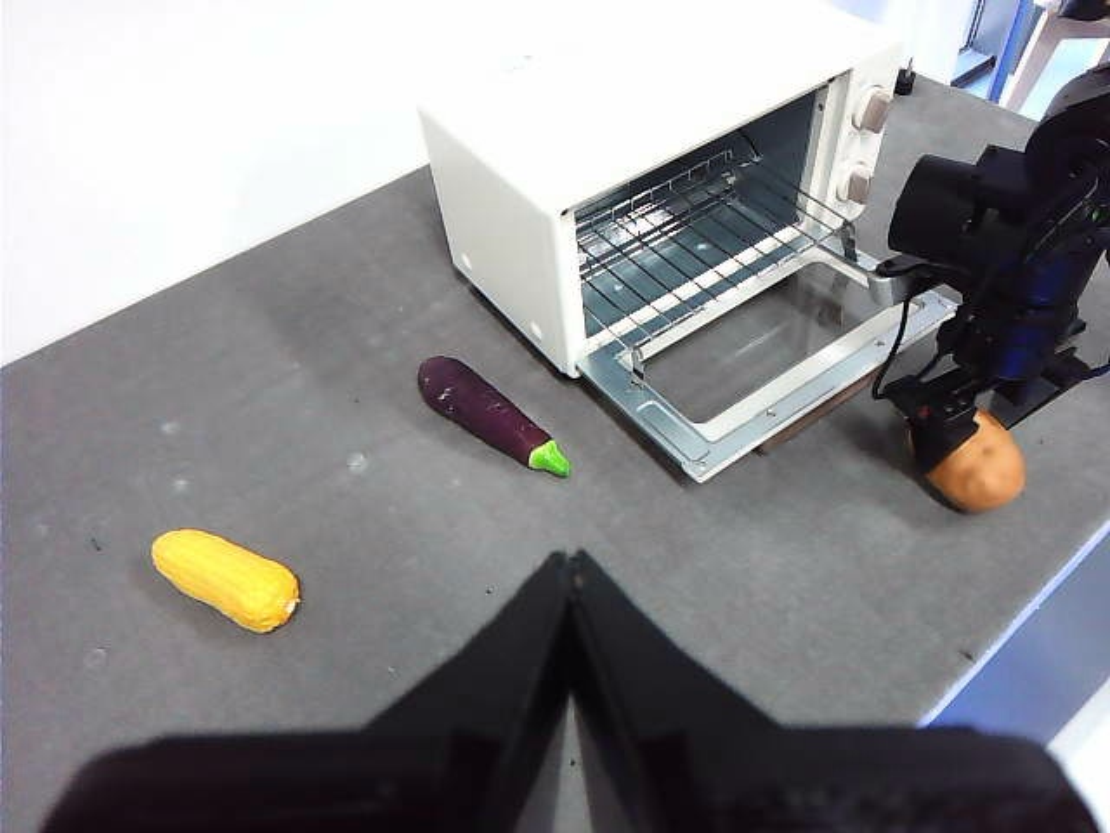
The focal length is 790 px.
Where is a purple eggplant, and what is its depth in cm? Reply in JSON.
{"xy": [453, 389], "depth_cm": 66.1}
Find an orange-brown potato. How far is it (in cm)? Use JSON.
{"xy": [980, 476], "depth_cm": 55.6}
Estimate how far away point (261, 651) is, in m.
0.563
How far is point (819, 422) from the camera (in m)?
0.655
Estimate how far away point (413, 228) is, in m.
0.869
